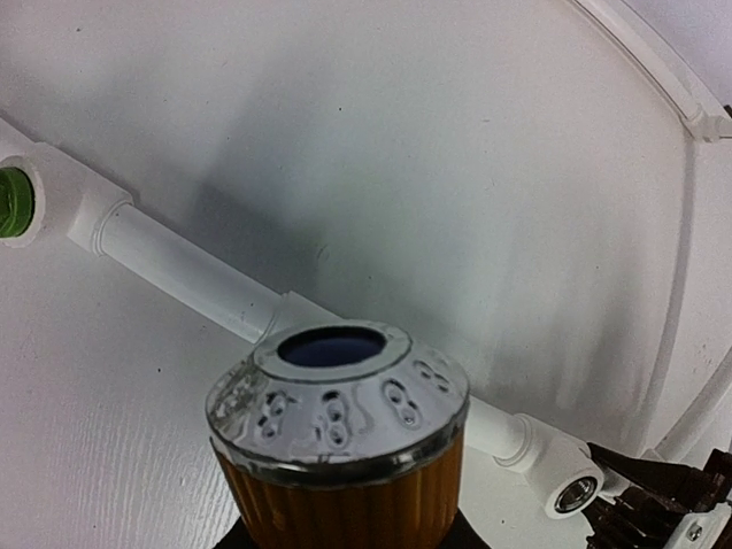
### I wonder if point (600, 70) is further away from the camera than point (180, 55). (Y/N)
Y

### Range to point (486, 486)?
around 21.2 cm

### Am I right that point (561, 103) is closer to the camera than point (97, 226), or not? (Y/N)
N

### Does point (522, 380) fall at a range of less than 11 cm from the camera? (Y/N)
N

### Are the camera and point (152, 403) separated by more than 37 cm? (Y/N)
N

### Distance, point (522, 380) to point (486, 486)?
around 7.1 cm

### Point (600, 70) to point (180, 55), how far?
around 35.2 cm

